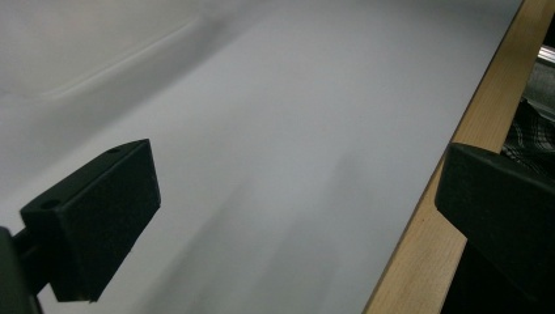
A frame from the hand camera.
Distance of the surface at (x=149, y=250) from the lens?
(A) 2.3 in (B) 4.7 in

B

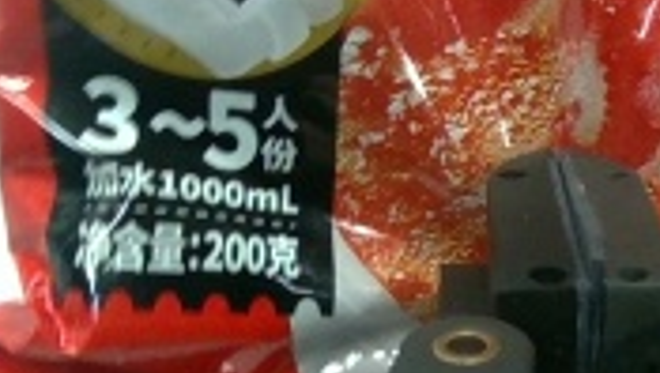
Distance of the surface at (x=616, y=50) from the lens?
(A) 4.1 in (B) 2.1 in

A

